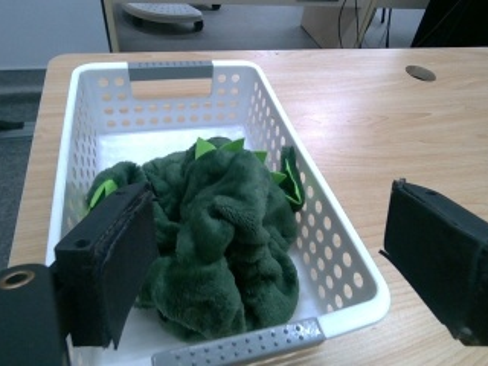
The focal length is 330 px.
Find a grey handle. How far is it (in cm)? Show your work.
Pixel: (174, 70)
Edges: (128, 72), (212, 69)
Span in the image = √((212 − 128)² + (72 − 69)²) = 84 px
Physical span ≈ 7.9 cm
Distance = focal length × physical span ÷ span in the image = 330 × 7.9 ÷ 84 = 31.0 cm
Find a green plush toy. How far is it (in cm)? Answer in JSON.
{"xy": [221, 285], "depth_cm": 16.3}
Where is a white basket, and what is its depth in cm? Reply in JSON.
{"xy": [122, 127], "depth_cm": 34.0}
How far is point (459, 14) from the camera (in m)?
1.343
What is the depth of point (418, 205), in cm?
8.5
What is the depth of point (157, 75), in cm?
31.4
